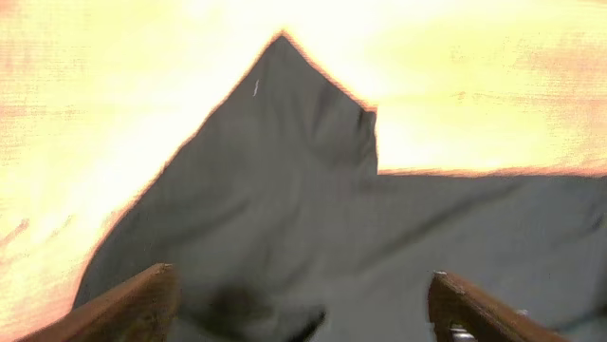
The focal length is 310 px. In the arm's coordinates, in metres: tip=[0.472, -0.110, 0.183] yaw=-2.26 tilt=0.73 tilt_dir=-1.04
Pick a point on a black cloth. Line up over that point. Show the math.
Black cloth: pixel (285, 171)
Going straight down, the gripper lands at: (240, 254)
Gap right in the picture ≈ 0.037 m
Gap up in the picture ≈ 0.077 m
Picture right, in the arm's axes = (cos(yaw), sin(yaw)) = (cos(-2.26), sin(-2.26)) = (-0.636, -0.772)
Picture up, in the arm's axes = (-sin(yaw), cos(yaw)) = (0.772, -0.636)
Move = gap right * picture right + gap up * picture up = 0.037 * (-0.636, -0.772) + 0.077 * (0.772, -0.636) = (0.036, -0.078) m
Goal = tip + move = (0.472, -0.110) + (0.036, -0.078) = (0.508, -0.188) m
Distance to move = sqrt(0.036^2 + (-0.078)^2) = 0.086 m
Lined up before moving (within 0.02 m)? 0.086 >= 0.02, so no
